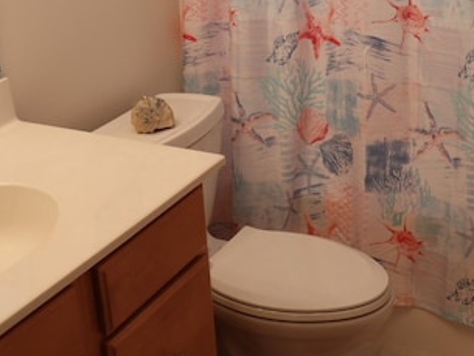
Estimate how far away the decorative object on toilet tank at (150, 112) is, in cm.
190.5
